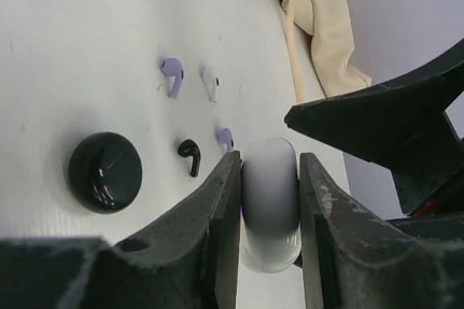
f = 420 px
> If you average the pixel positions of the black round disc and the white earbud located at x=211, y=81, is the result to the left or right of the black round disc?
right
> In a mirrored copy of this image, which would be further right, the white earbud located at x=211, y=81 or the black round disc?
the black round disc
> Suppose the black round disc were placed in the white earbud located at x=211, y=81's spot. Would it appear smaller in the camera image than it does now?
yes
> A caption banner slides in from one edge of the photo. From which edge, bottom or top, must it come to cover the white earbud located at x=211, y=81 before the black round disc?
top
> Suppose you list the objects from nearest to farthest relative to the camera. Is the black round disc listed later than the white earbud located at x=211, y=81?
no
